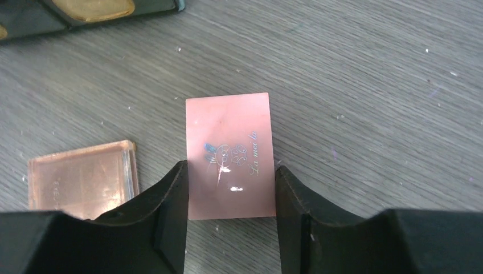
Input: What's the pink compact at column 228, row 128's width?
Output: approximately 4.8 cm
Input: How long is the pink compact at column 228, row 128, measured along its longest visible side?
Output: approximately 6.8 cm
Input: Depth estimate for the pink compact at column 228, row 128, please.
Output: approximately 13.8 cm
